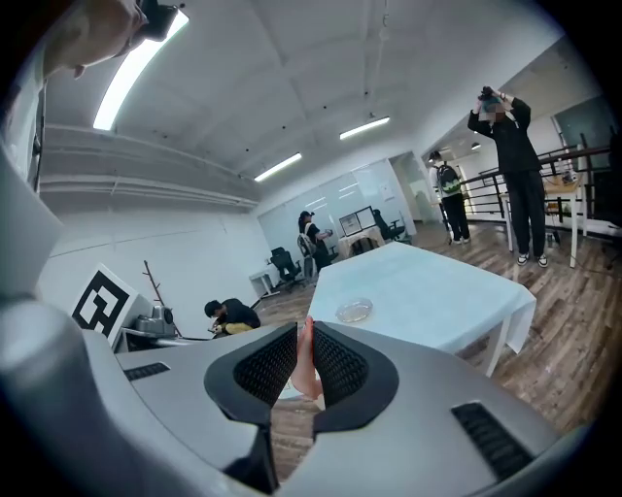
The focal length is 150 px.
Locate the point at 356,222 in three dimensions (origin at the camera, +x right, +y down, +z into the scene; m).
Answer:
(1.073, -0.587, 3.277)

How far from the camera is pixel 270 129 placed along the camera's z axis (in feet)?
8.741

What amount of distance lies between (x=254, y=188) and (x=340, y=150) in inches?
111.18

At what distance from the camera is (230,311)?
171.1 cm

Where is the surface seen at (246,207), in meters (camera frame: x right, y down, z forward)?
(-1.927, -1.247, 4.180)

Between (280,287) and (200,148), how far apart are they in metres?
3.818

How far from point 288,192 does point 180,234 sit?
295.3 cm

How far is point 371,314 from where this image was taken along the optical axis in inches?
19.73

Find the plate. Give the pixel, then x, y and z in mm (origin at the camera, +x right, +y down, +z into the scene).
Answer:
(355, 312), at (182, 257, 547)

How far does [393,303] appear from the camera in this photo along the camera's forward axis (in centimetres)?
50.6

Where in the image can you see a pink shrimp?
(306, 359)

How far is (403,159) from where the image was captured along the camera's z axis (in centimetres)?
374.9

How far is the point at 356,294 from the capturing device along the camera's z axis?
2.344 ft

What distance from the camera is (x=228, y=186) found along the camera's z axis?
3415 millimetres

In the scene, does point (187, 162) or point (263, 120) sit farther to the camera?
point (263, 120)

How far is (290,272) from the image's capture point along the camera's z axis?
326.4 cm

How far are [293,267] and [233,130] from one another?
3.195 m

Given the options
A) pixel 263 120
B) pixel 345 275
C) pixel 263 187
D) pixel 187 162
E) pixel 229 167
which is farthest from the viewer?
pixel 263 187

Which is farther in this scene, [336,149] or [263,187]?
[263,187]
